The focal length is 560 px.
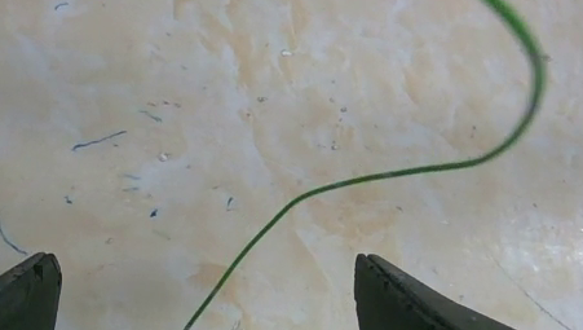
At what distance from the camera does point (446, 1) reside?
336 mm

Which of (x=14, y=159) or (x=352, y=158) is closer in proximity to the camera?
(x=14, y=159)

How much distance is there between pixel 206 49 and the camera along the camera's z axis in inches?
10.45

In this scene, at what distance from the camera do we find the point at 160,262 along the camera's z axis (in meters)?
0.224

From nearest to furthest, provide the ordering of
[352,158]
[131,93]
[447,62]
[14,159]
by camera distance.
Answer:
[14,159]
[131,93]
[352,158]
[447,62]

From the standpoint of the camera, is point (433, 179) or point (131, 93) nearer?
point (131, 93)

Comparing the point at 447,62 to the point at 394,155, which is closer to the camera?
the point at 394,155

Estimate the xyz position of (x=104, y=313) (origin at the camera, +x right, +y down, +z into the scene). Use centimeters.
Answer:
(-7.4, 5.8, 20.9)

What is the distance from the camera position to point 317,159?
270 mm

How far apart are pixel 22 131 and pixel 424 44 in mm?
213

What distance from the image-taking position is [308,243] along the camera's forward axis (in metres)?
0.254

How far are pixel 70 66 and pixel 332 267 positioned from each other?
0.147 m

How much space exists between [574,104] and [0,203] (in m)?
0.313

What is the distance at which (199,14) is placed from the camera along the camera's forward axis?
27.1cm

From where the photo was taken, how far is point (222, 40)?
27.1 centimetres

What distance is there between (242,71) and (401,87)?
0.087 meters

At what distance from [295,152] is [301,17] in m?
0.074

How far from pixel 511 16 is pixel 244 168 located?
19.8 centimetres

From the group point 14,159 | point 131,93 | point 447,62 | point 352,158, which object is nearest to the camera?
point 14,159

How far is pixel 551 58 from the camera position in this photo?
0.353 m

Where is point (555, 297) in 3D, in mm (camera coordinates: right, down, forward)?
(130, 67, 298)

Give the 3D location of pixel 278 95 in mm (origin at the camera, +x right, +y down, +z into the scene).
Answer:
(-7, -33, 273)

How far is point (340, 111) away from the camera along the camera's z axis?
0.283 metres
